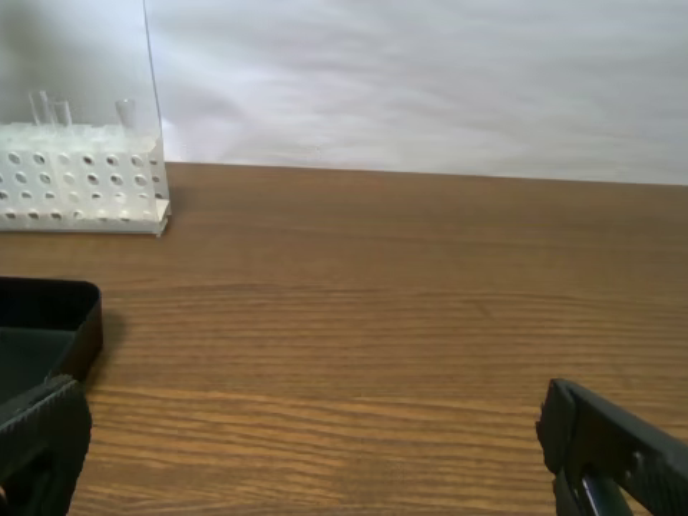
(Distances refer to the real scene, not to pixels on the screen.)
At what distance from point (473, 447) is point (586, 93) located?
1.584 feet

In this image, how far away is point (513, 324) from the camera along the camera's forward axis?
391mm

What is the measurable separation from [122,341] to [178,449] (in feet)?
0.35

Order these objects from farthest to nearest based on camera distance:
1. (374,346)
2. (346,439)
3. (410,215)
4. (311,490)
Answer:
1. (410,215)
2. (374,346)
3. (346,439)
4. (311,490)

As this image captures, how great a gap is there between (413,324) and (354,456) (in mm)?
131

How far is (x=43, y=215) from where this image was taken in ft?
1.43

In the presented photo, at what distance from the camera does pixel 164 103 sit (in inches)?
22.46

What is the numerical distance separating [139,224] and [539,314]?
377mm

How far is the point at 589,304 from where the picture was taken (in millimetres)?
422

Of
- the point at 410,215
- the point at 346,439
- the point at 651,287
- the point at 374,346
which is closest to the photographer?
the point at 346,439

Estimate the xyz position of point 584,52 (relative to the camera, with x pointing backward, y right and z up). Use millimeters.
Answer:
(-558, 275, 237)

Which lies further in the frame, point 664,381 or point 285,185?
point 285,185

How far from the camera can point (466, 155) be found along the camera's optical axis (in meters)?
0.63

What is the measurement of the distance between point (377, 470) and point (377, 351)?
0.10 m

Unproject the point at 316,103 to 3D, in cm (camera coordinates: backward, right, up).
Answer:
(-58.2, -3.5, 19.1)

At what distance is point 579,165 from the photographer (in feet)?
2.10

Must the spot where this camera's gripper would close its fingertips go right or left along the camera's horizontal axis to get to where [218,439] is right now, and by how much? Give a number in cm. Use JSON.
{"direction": "left", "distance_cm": 6.9}

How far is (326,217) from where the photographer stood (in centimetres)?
51.9

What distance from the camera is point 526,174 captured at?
64.5 centimetres

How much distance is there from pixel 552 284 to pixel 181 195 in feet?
1.33

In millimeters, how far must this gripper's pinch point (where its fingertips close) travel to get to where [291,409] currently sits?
215

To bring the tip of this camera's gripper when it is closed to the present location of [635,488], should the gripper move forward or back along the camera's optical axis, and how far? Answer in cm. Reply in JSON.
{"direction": "back", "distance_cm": 2.7}

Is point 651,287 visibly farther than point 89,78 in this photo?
No

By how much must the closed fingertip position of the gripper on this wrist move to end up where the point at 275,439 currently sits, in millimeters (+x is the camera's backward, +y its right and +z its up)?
(-182, -35, -79)

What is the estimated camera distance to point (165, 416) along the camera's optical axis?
11.31 inches

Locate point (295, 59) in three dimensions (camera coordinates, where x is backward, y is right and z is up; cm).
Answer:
(-55.0, -5.7, 23.3)
